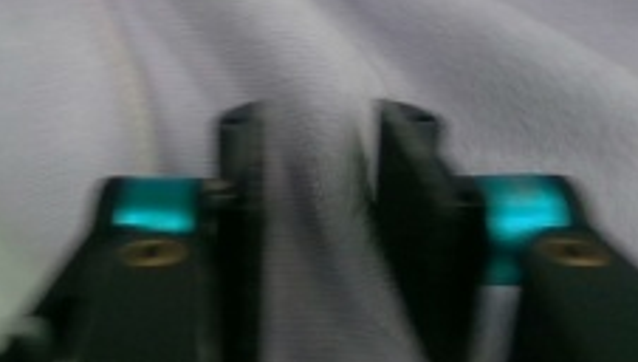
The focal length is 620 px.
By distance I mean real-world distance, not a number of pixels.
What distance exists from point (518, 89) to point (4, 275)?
0.08 m

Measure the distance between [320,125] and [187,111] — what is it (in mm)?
21

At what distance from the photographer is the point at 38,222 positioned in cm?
8.5

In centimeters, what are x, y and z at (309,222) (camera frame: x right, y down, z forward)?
(-0.2, 0.6, 9.4)

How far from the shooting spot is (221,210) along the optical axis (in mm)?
74

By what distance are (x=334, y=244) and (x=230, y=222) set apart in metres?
0.02

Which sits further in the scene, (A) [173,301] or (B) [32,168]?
(B) [32,168]

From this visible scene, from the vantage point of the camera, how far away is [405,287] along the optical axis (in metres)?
0.09

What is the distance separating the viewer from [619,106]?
98 millimetres

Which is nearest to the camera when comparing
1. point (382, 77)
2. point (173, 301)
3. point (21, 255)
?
point (173, 301)

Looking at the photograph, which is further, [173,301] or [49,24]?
[49,24]

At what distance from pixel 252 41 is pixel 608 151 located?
57mm

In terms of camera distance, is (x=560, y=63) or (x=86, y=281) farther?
(x=560, y=63)

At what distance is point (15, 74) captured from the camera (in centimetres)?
9.0

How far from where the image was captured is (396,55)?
0.352ft

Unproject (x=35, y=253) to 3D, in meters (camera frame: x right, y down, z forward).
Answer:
(-0.040, 0.010, 0.084)

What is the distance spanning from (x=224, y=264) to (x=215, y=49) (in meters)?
0.04

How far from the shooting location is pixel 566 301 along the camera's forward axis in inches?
2.56

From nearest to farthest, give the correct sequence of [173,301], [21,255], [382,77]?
[173,301] → [21,255] → [382,77]

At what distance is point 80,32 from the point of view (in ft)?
0.32

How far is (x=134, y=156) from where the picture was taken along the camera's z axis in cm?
9.1

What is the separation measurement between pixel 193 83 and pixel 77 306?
0.05 metres

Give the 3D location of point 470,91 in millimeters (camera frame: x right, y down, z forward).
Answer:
(24, -15, 102)
